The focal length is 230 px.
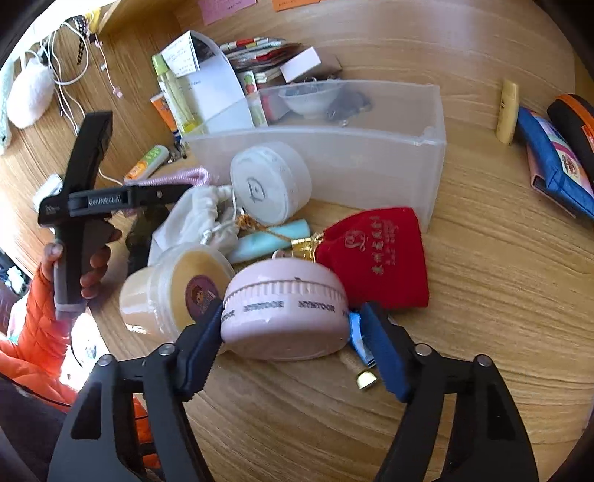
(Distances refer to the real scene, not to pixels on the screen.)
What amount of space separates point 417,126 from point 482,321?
232 mm

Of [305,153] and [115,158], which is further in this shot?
[115,158]

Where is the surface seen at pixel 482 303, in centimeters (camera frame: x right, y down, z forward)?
(12.6, 3.8, 11.1)

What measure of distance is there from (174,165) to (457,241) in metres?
0.438

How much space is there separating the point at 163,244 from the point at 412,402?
0.585 feet

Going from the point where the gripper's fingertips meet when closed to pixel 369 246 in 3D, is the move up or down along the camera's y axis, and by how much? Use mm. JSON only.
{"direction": "up", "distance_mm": 36}

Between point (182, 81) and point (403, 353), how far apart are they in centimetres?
49.8

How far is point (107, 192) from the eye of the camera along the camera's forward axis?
0.137 meters

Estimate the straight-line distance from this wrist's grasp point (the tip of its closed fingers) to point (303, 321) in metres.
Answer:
0.046

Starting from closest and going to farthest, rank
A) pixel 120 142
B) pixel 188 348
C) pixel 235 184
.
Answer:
pixel 188 348, pixel 235 184, pixel 120 142

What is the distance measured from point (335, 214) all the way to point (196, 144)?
6.54 inches

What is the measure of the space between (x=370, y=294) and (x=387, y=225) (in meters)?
0.046

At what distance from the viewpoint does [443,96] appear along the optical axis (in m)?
0.247

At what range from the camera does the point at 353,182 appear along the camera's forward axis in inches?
6.45

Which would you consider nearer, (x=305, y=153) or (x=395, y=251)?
(x=395, y=251)

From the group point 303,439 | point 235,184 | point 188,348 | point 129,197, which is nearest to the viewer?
point 188,348

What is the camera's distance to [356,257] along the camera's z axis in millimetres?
130

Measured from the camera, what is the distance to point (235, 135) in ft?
0.593

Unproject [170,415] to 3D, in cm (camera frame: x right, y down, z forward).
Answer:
(-3.3, 4.6, 4.3)

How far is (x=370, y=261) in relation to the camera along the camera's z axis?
0.127m

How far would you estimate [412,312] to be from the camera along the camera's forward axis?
125mm

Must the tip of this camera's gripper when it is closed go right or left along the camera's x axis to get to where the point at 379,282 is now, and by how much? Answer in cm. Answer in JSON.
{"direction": "right", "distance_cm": 4.7}

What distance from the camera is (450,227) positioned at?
6.05 inches

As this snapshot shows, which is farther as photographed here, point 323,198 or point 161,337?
point 323,198

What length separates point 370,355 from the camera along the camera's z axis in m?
0.110

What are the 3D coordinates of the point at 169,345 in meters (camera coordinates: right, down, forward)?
(-0.047, 0.038, 0.072)

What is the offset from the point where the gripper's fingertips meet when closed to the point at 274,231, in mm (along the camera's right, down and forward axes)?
(-16, -48, 44)
